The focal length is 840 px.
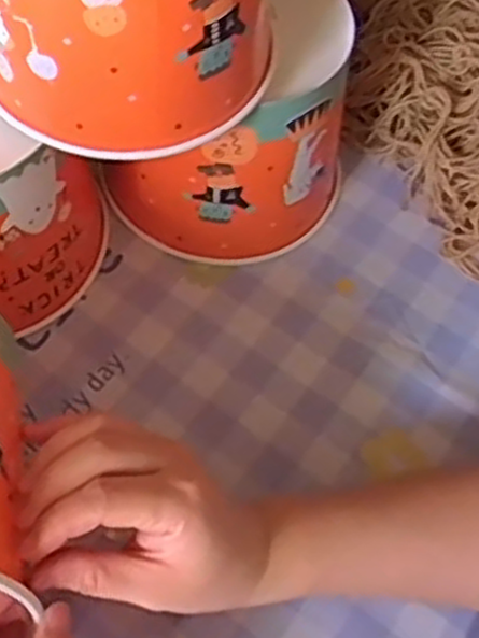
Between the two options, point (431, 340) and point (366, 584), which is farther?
point (431, 340)

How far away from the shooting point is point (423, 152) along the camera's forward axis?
21.88 inches

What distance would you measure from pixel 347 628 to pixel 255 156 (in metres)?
0.247

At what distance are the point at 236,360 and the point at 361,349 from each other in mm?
76

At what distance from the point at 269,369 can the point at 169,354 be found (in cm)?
6.0

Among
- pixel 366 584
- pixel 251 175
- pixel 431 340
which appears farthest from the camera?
pixel 431 340

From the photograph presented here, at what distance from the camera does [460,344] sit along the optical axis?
530mm

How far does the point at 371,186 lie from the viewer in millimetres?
576

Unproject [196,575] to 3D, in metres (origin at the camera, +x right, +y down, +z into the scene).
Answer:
(-0.019, 0.105, 0.364)

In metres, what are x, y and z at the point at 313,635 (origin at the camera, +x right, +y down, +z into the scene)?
(0.035, 0.155, 0.446)

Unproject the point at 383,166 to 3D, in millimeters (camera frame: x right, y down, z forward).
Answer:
(98, -106, 573)

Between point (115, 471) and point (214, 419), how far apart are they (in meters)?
0.150

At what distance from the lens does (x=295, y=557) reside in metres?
0.399

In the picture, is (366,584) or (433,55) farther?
(433,55)

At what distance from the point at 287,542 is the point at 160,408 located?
0.124 meters

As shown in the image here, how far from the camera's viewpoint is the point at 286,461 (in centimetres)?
48.7

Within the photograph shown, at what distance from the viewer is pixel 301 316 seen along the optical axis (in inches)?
20.66

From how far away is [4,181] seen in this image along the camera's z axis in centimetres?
39.4

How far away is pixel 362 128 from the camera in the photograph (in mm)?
580

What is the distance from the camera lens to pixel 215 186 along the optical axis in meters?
0.477

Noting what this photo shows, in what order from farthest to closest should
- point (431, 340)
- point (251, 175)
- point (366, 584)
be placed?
1. point (431, 340)
2. point (251, 175)
3. point (366, 584)

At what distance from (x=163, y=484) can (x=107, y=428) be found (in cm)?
3.5
